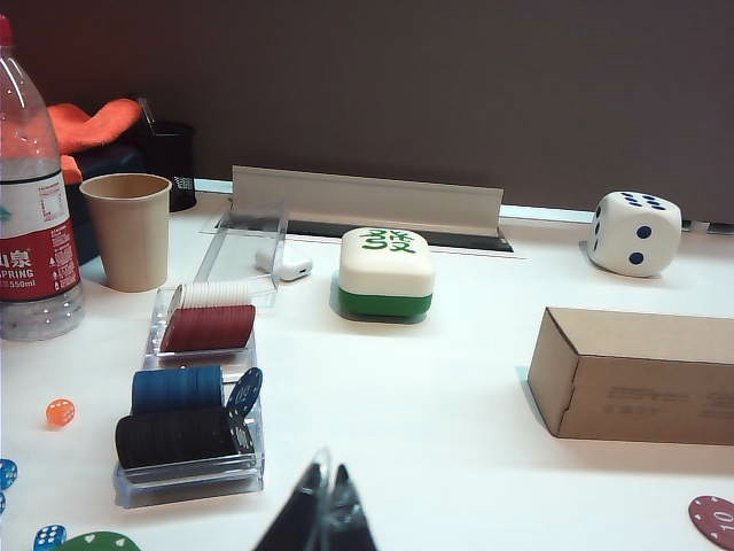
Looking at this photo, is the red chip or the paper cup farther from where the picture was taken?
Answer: the paper cup
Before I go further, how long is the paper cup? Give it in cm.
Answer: approximately 10.9 cm
